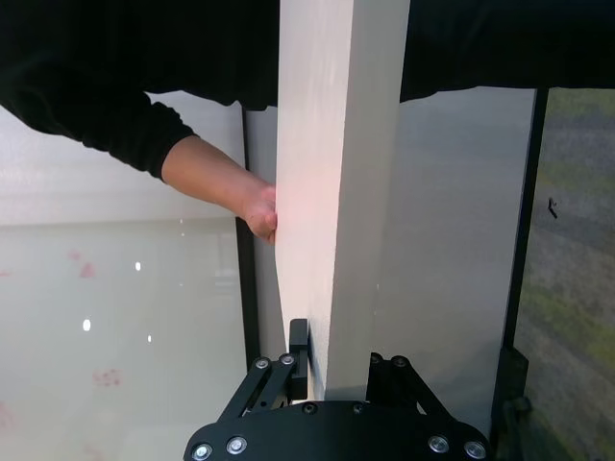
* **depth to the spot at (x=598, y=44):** 55.1 cm
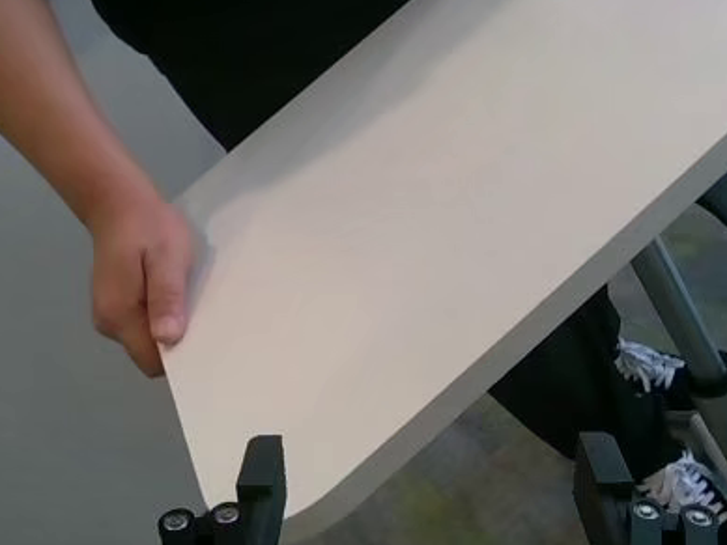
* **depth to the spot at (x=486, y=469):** 127.1 cm
